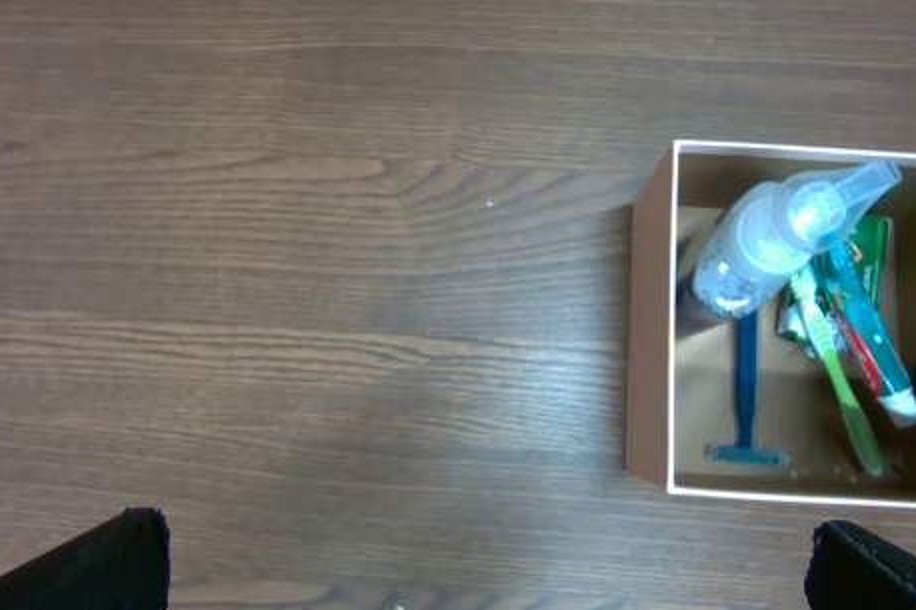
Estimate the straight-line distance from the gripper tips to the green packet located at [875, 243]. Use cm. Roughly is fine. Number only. 41
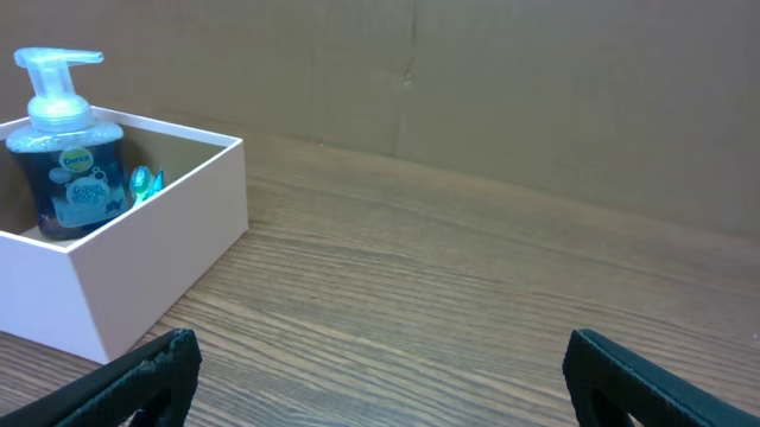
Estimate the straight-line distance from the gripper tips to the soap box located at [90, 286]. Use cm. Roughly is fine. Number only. 22
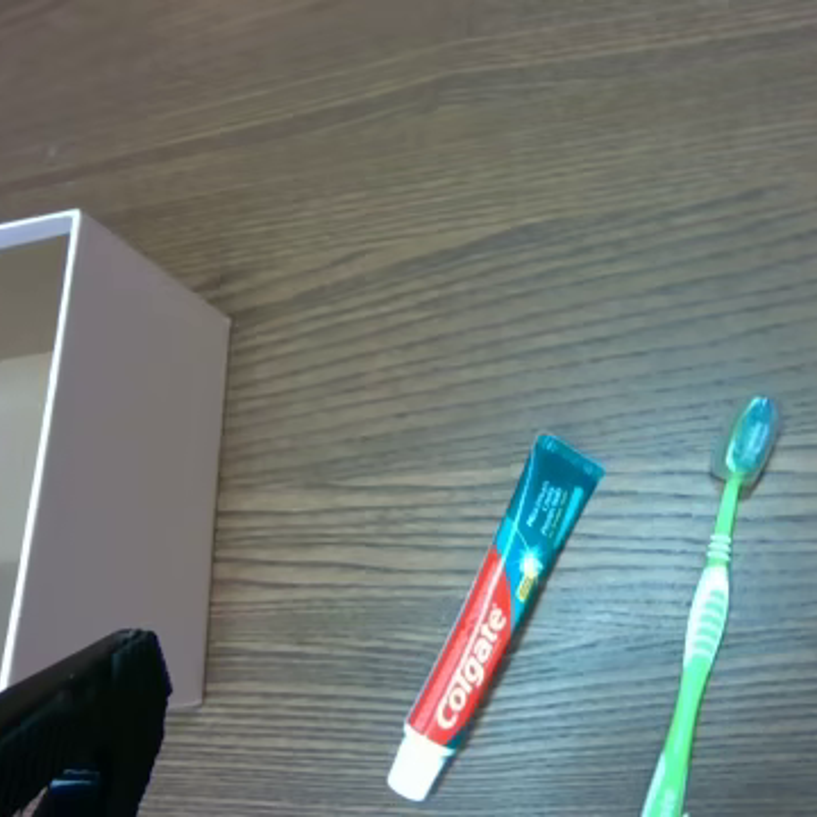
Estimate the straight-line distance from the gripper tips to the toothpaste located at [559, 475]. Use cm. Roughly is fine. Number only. 20
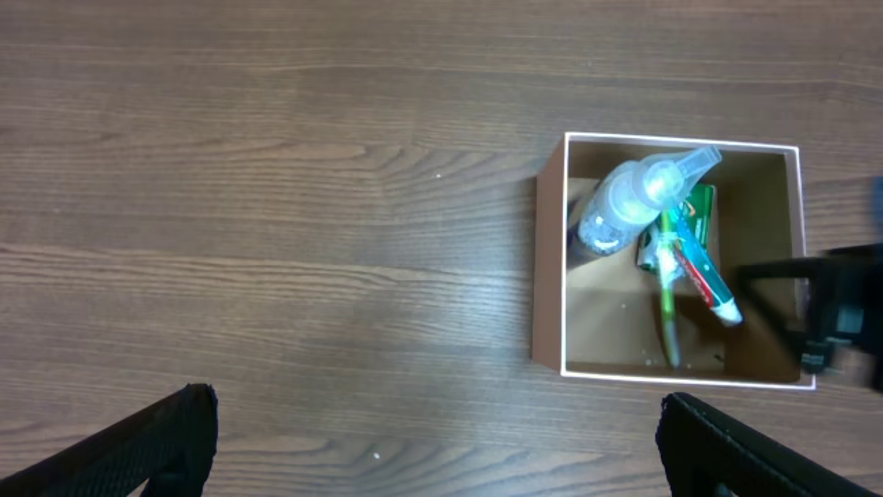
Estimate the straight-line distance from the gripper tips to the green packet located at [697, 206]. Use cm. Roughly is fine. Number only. 41
